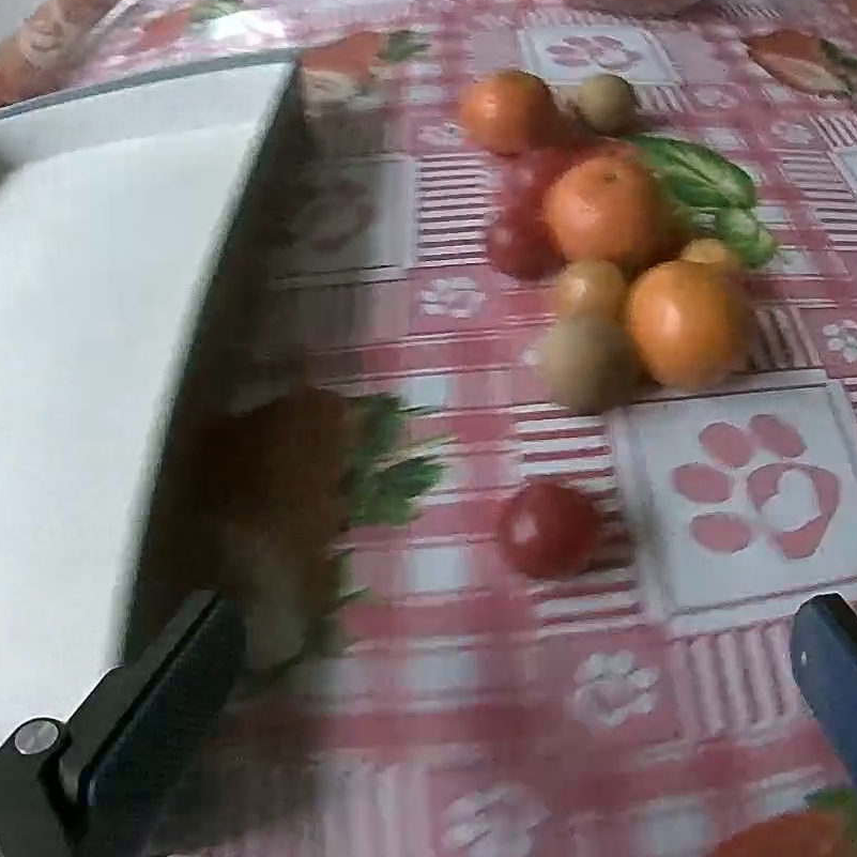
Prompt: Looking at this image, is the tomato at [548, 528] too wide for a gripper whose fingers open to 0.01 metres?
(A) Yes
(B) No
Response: (A)

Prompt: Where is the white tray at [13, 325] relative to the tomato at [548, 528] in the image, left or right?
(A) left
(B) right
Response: (A)

